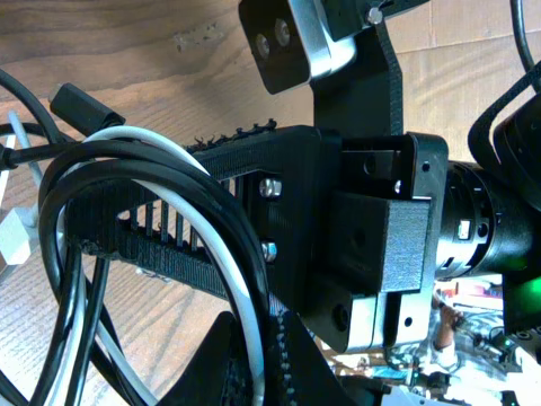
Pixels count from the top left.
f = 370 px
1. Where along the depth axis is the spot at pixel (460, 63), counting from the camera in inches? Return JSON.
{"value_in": 28.2}
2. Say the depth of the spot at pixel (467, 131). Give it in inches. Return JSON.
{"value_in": 30.2}
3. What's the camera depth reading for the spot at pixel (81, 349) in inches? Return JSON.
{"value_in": 4.3}
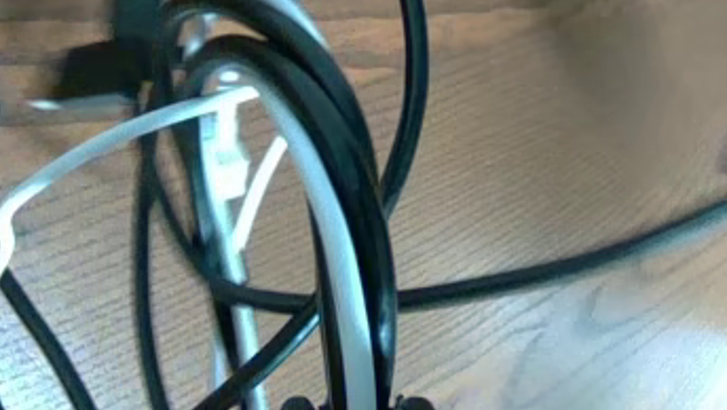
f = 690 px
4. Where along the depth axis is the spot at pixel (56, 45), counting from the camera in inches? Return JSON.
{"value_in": 7.8}
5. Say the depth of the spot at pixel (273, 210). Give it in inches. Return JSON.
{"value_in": 10.4}
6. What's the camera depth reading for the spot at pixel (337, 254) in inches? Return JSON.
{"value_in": 3.3}
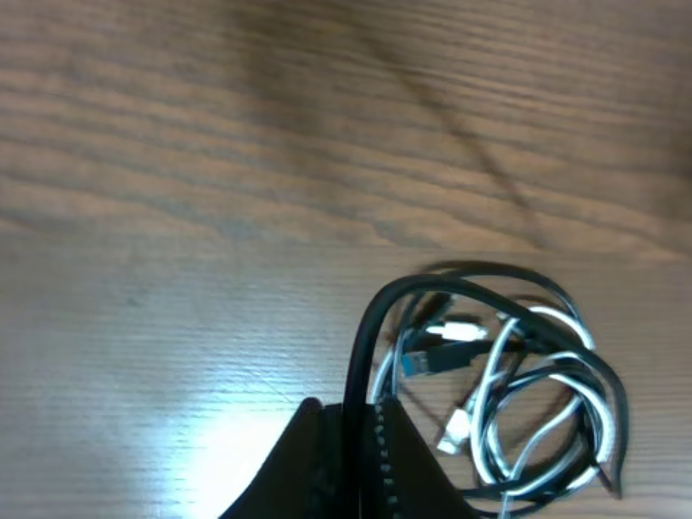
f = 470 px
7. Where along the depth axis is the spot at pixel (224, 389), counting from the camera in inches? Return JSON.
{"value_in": 9.6}
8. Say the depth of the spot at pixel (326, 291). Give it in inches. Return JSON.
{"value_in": 9.7}
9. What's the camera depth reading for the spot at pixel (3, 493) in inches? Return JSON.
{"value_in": 9.0}
